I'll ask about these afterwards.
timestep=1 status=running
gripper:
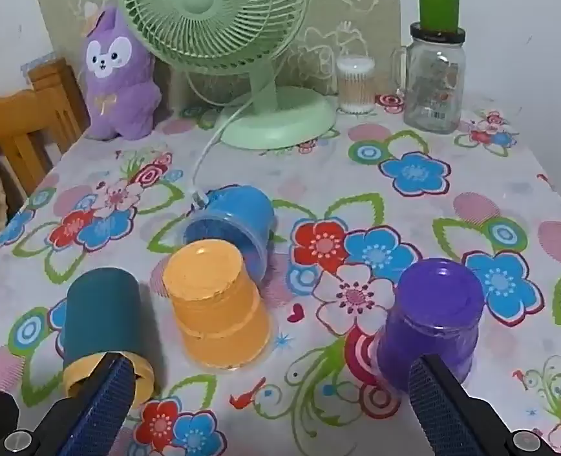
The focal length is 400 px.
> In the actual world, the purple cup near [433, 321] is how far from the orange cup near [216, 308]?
~12.8 centimeters.
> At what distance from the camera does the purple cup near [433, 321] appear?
~20.0 centimeters.
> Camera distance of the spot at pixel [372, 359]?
~27.2 centimeters.
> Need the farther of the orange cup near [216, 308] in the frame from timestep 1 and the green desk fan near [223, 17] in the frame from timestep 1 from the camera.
The green desk fan.
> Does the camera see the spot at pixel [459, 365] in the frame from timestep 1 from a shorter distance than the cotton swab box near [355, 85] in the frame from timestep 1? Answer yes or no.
Yes.
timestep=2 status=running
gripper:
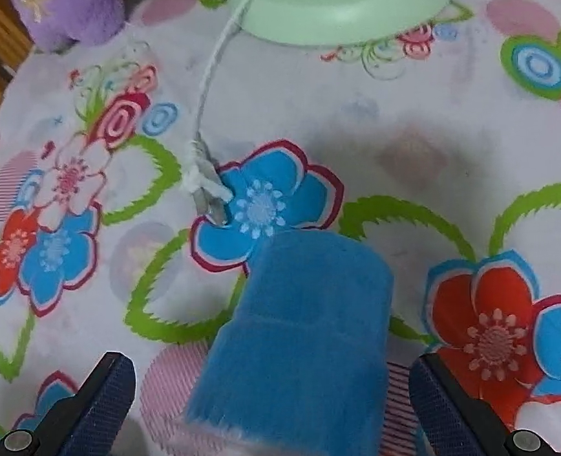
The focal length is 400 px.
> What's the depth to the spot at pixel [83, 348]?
~19.5 centimeters.
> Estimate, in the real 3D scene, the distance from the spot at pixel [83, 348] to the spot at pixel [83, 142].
~15.1 centimeters.
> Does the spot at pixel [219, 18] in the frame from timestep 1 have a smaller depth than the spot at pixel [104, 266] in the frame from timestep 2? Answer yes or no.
No.
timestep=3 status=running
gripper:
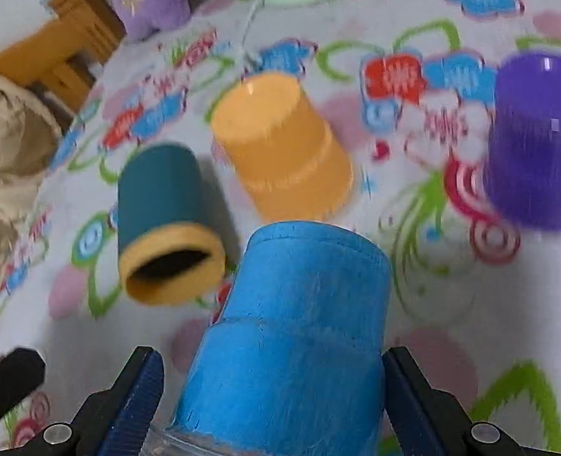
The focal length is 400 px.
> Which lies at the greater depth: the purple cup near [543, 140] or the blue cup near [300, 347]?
The purple cup.
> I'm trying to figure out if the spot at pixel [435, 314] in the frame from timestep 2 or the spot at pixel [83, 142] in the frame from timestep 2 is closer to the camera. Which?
The spot at pixel [435, 314] in the frame from timestep 2.
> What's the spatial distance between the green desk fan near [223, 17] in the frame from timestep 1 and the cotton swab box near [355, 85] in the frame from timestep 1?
~24.0 centimeters.
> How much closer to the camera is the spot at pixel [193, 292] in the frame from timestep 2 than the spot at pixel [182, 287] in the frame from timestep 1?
5.0 centimeters.
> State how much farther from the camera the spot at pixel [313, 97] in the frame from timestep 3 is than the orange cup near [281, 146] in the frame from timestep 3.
~11.5 centimeters.
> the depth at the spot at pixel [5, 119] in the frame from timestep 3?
~63.3 centimeters.
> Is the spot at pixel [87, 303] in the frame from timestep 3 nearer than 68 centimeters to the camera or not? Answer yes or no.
Yes.
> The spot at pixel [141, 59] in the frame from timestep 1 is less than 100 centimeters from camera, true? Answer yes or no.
Yes.
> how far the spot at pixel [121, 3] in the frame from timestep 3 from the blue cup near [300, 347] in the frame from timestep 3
~59.3 centimeters.
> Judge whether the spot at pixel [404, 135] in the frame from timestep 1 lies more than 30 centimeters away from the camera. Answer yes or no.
Yes.
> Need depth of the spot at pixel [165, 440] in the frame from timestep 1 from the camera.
~23.9 centimeters.
